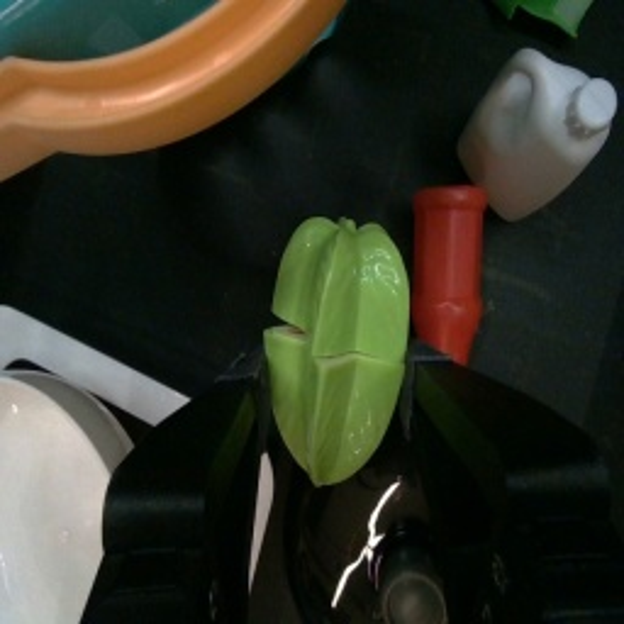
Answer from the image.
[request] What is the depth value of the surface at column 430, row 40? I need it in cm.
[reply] 17.3 cm
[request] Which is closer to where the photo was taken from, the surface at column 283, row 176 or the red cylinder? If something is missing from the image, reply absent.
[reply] The red cylinder
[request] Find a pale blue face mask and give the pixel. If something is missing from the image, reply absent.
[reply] absent
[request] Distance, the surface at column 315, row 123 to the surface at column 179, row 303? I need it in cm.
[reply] 9.0 cm
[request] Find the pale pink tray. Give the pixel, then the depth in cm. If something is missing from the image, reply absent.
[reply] absent
